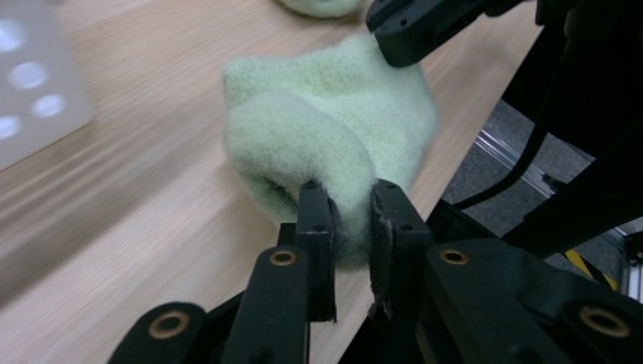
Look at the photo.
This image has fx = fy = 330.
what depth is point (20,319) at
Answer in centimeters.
10.2
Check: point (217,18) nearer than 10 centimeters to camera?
no
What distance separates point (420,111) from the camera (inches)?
5.6
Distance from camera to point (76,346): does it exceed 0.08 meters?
yes
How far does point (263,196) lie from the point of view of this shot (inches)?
4.1
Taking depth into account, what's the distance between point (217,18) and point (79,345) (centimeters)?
17.0
